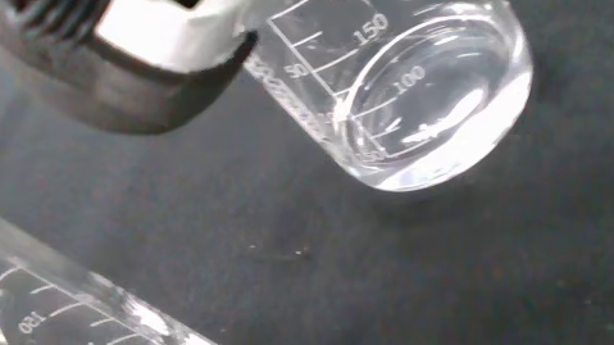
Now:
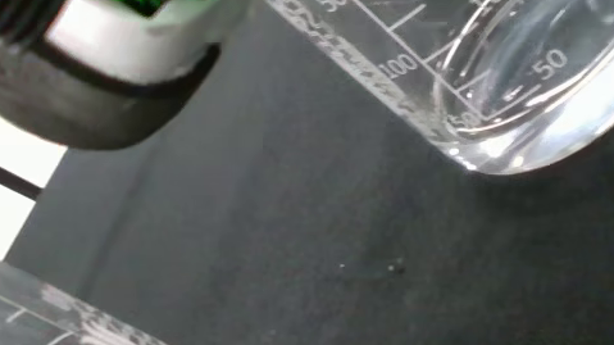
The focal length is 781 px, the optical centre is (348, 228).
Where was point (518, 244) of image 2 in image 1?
[404, 245]
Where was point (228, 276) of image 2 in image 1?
[133, 246]
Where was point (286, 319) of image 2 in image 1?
[203, 288]
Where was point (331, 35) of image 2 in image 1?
[288, 89]
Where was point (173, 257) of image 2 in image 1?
[62, 222]
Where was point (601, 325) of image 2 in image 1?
[465, 306]
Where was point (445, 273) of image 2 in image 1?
[347, 261]
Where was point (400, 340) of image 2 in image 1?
[313, 309]
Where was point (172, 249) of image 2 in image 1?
[58, 214]
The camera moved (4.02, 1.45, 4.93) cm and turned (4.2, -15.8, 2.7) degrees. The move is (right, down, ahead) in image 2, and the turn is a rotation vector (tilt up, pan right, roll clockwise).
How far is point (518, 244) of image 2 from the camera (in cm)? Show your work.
Match in image 1: (404, 245)
Lens distortion: small
Without the rotation = (404, 245) rotated by (-4.2, 15.8, -2.7) degrees = (634, 297)
Shift in x = 634 - 518 = 116 px
Pixels from centre = 634 - 348 = 286 px
Depth = (focal length · move right - pixels from centre · move ahead) / shift = (781 · 4.02 - 286 · 4.93) / 116 = (3139.62 - 1409.98) / 116 = 1729.64 / 116 = 14.9 cm
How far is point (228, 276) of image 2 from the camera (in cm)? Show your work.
Match in image 1: (133, 246)
Lens distortion: small
Without the rotation = (133, 246) rotated by (-4.2, 15.8, -2.7) degrees = (355, 307)
Shift in x = 355 - 228 = 127 px
Pixels from centre = 355 - 348 = 7 px
Depth = (focal length · move right - pixels from centre · move ahead) / shift = (781 · 4.02 - 7 · 4.93) / 127 = (3139.62 - 34.51) / 127 = 3105.11 / 127 = 24.4 cm
